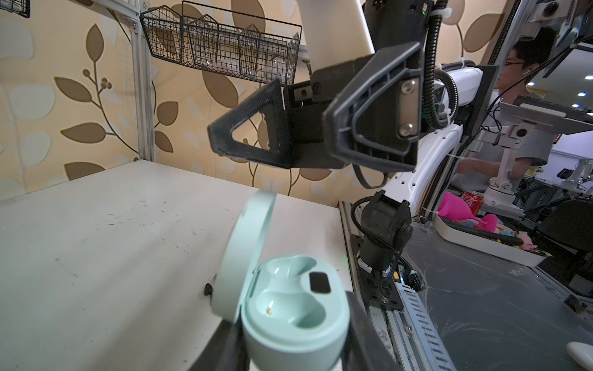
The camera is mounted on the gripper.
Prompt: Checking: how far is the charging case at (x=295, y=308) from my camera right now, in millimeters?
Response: That's 74 mm.

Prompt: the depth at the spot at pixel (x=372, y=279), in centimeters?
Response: Estimated at 40.1 cm.

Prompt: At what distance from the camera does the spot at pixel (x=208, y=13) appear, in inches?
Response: Around 24.1 in.

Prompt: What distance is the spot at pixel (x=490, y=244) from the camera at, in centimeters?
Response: I'd estimate 59.9 cm.

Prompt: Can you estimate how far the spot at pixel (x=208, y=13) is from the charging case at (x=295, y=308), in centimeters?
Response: I get 79.0 cm.

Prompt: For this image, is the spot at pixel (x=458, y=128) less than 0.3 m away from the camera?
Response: No.

